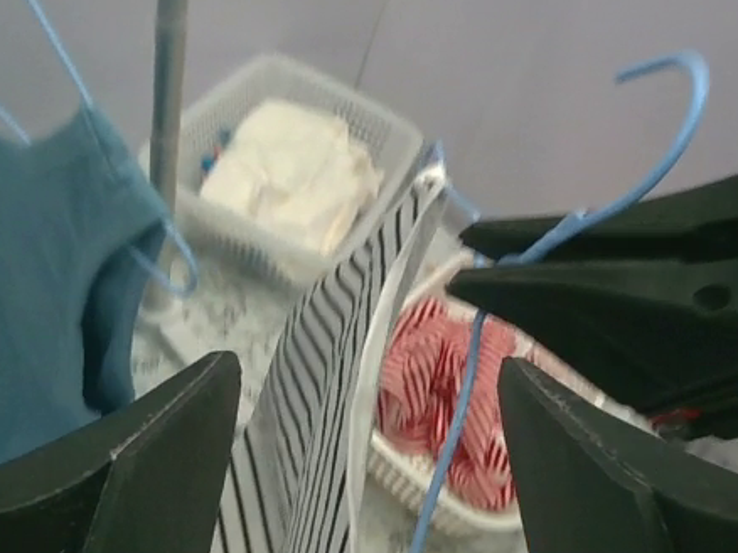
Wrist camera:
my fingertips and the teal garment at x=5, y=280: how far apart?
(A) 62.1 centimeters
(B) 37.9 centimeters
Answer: B
